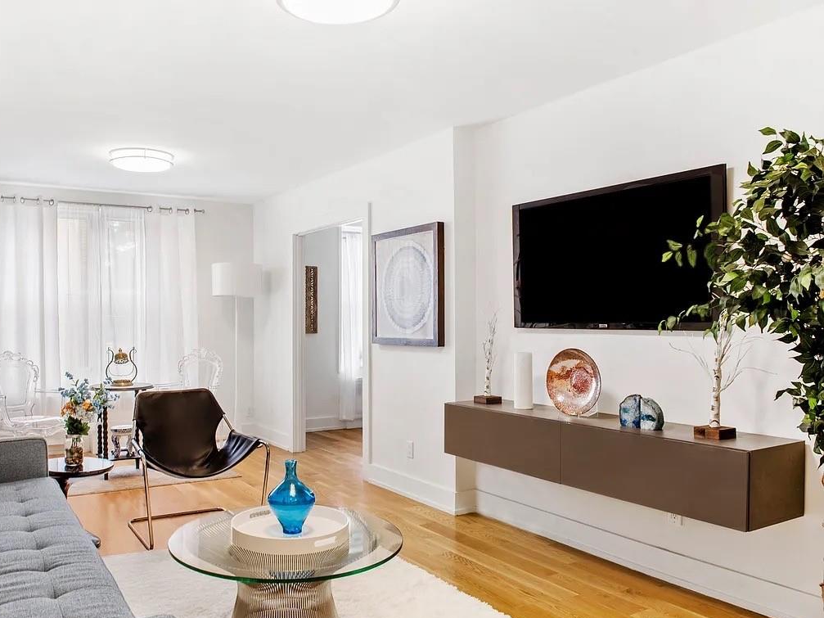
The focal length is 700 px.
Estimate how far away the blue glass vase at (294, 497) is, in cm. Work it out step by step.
Opposite edges: (289, 459), (294, 535)
Actual size: about 28.3 cm
Size in the image = sqrt((294 - 289)^2 + (535 - 459)^2) = 76 px
Depth = focal length * actual size / size in the image = 700 * 28.3 / 76 = 260.7 cm
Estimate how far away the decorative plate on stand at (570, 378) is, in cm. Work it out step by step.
Opposite edges: (573, 348), (573, 417)
Actual size: about 35.7 cm
Size in the image = 417 - 348 = 69 px
Depth = focal length * actual size / size in the image = 700 * 35.7 / 69 = 362.2 cm
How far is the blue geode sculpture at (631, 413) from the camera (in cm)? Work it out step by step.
Opposite edges: (630, 394), (629, 428)
Actual size: about 15.5 cm
Size in the image = sqrt((630 - 629)^2 + (428 - 394)^2) = 34 px
Depth = focal length * actual size / size in the image = 700 * 15.5 / 34 = 319.1 cm
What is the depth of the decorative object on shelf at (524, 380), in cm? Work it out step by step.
Opposite edges: (523, 351), (523, 409)
Actual size: about 31.8 cm
Size in the image = 409 - 351 = 58 px
Depth = focal length * actual size / size in the image = 700 * 31.8 / 58 = 383.8 cm
